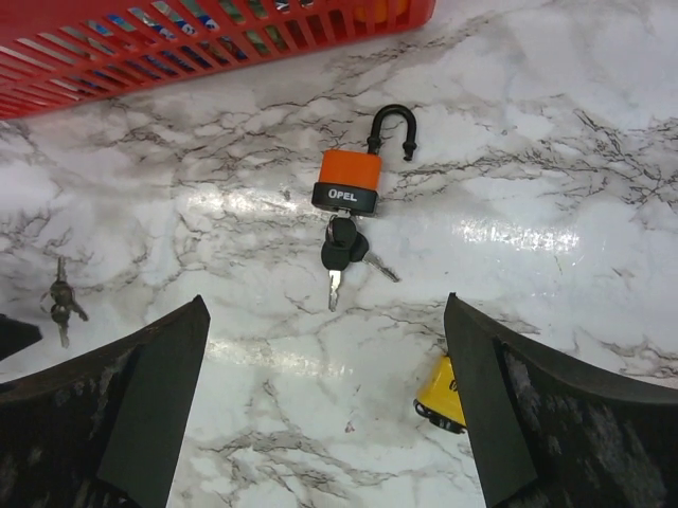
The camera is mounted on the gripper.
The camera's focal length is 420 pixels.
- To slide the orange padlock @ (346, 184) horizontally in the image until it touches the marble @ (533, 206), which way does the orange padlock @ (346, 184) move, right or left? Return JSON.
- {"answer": "right"}
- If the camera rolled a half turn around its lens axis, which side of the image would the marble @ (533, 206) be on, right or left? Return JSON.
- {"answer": "left"}
